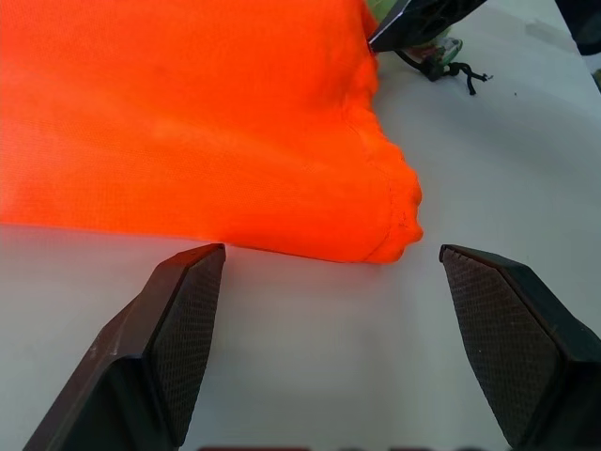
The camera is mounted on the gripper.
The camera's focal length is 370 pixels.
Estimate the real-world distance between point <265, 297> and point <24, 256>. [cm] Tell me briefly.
The distance is about 6.1 cm.
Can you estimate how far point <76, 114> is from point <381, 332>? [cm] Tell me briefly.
Approximately 10.0 cm.
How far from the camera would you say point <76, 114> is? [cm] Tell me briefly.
The camera is 8.9 cm from point <76, 114>.
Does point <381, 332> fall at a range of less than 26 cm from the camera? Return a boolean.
True
